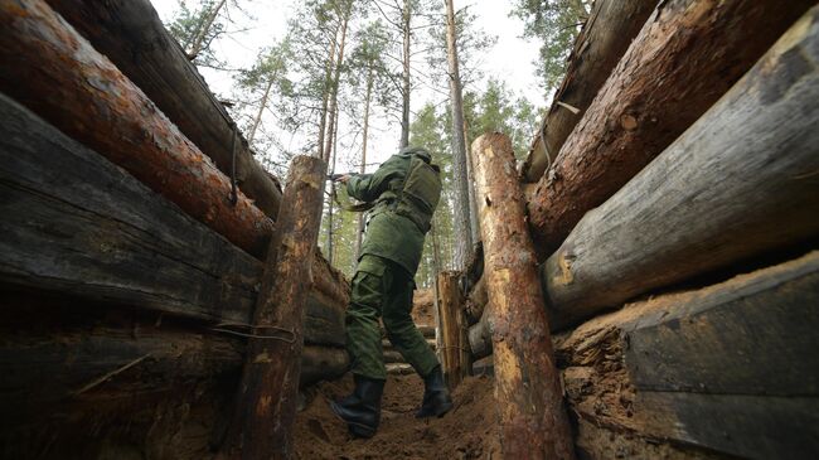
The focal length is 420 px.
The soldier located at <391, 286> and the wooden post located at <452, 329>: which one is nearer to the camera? The soldier.
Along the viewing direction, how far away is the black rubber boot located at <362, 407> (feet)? 7.5 feet.
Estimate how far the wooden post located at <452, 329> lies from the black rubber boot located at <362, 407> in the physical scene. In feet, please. 3.5 feet.
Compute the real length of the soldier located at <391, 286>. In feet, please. 5.9 feet.
